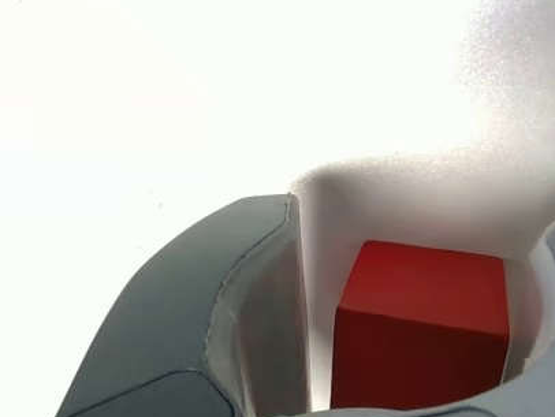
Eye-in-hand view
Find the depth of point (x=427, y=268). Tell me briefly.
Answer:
About 5.6 inches.
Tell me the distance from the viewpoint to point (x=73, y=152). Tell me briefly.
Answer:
Looks like 7.3 inches.
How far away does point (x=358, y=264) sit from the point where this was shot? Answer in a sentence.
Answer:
It's 5.7 inches away.
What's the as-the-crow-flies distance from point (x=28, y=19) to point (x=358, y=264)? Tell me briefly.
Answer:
5.0 inches or so.
